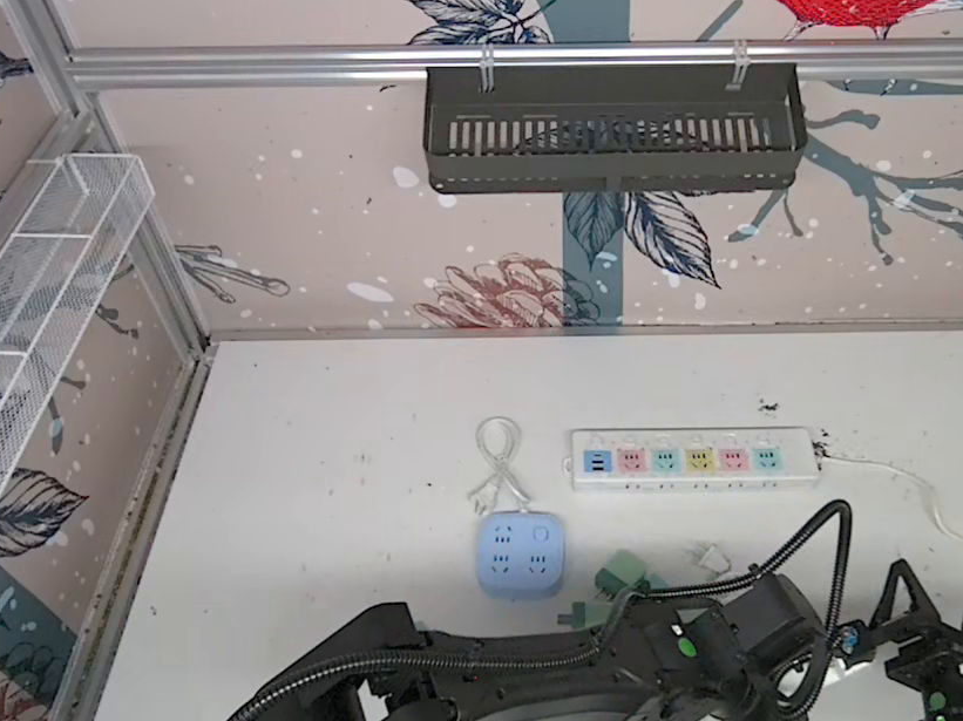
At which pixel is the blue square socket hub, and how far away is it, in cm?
(520, 552), 97.5 cm
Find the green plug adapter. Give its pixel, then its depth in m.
(625, 569), 0.979 m
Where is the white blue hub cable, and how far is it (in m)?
(497, 436), 1.113 m
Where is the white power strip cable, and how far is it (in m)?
(958, 538), 1.010 m
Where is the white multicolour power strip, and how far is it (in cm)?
(601, 458), 106.3 cm
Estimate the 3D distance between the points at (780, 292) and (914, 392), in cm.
22.8
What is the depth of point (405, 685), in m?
0.501
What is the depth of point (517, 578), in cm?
97.1
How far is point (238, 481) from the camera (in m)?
1.078
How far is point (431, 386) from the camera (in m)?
1.196
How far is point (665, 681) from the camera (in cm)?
57.9
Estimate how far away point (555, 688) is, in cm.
52.8
